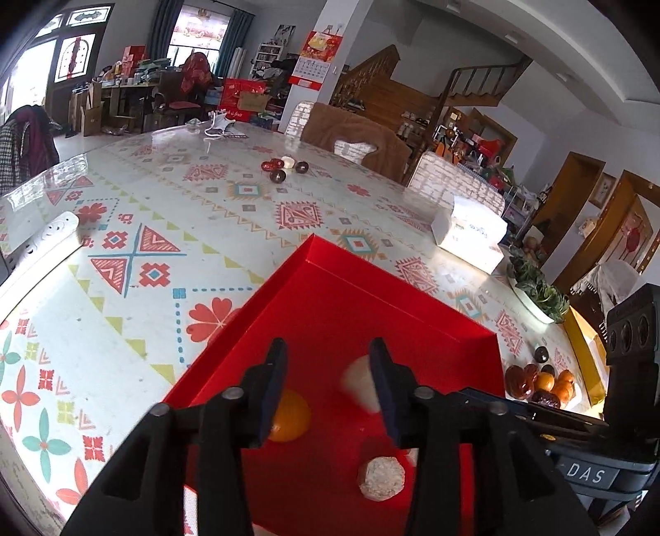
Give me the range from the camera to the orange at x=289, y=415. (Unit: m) The depth is 0.124 metres.
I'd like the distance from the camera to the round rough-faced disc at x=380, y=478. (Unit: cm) 11.4 centimetres from the camera.
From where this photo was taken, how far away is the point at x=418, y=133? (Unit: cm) Maybe 286.4 centimetres.
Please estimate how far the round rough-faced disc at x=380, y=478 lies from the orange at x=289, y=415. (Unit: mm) Roughly 70 millimetres.
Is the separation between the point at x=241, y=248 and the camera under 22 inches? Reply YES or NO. YES
